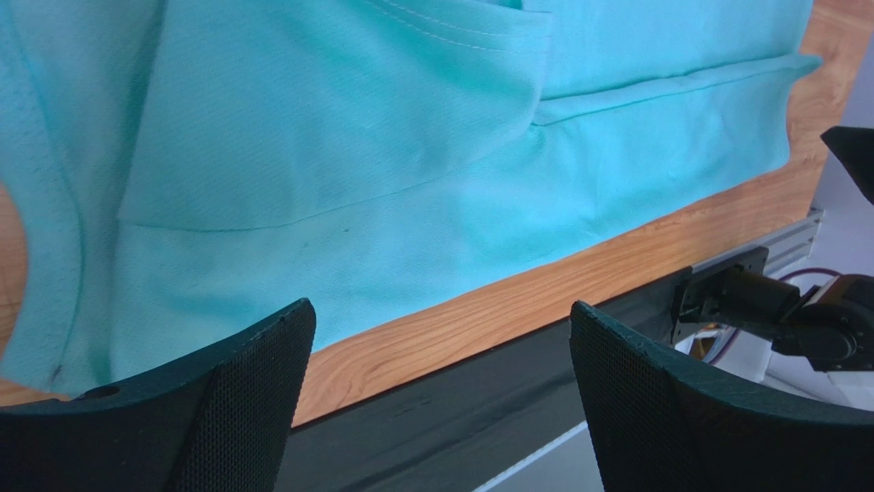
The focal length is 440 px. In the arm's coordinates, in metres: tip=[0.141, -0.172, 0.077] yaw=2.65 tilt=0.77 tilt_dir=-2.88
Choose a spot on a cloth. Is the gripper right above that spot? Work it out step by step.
Cloth: pixel (356, 154)
Where the gripper would land: (348, 242)
Gap right in the picture ≈ 0.007 m
Gap up in the picture ≈ 0.040 m
Picture right, in the arm's axes = (cos(yaw), sin(yaw)) = (cos(2.65), sin(2.65)) = (-0.882, 0.472)
Picture up, in the arm's axes = (-sin(yaw), cos(yaw)) = (-0.472, -0.882)
Move = gap right × picture right + gap up × picture up = 0.007 × (-0.882, 0.472) + 0.040 × (-0.472, -0.882) = (-0.025, -0.032) m
Goal = tip + move = (0.141, -0.172) + (-0.025, -0.032) = (0.116, -0.204) m
Distance to move = √((-0.025)² + (-0.032)²) = 0.041 m
Lined up (within 0.02 m)? 0.041 ≥ 0.02, so no
